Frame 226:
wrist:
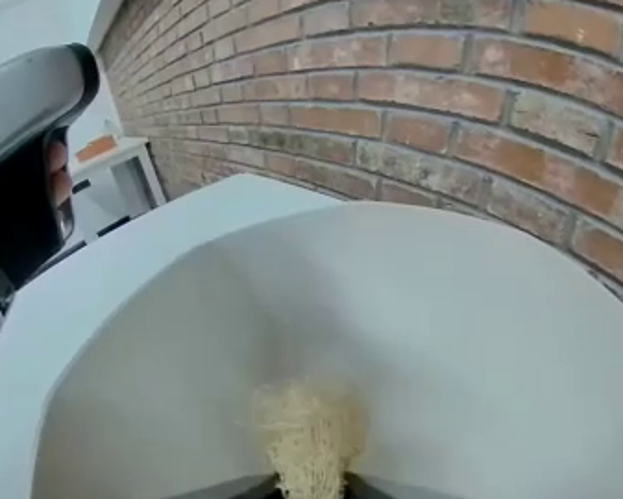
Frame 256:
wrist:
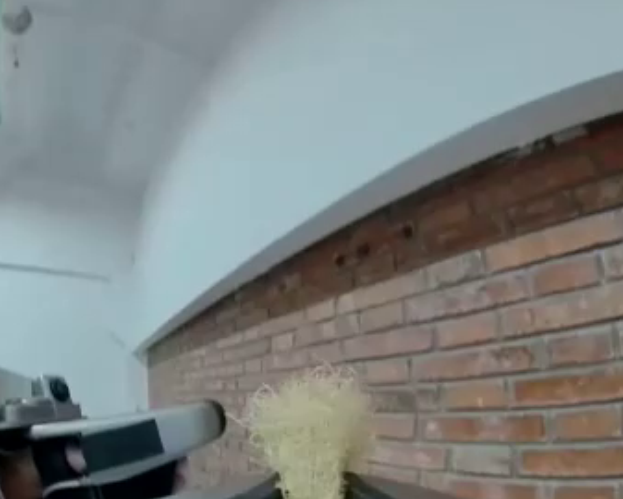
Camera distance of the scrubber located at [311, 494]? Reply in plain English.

Roughly 0.060 m from the viewpoint.

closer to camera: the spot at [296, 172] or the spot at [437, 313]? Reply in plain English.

The nearer one is the spot at [437, 313].

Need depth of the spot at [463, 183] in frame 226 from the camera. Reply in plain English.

I'd say 0.408 m.

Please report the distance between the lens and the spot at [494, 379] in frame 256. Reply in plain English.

The camera is 0.394 m from the spot at [494, 379] in frame 256.

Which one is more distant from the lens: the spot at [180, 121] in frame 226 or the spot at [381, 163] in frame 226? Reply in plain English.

The spot at [180, 121] in frame 226.

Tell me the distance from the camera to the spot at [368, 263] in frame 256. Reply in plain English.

Somewhere near 0.682 m.

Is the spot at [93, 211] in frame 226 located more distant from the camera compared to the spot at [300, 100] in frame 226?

yes

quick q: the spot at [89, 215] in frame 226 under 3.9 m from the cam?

yes

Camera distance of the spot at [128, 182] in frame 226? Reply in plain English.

It's roughly 2.069 m from the lens.

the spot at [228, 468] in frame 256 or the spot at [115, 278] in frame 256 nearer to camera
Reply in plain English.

Looks like the spot at [228, 468] in frame 256.

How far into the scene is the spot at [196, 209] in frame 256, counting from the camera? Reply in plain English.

Roughly 1.332 m from the viewpoint.

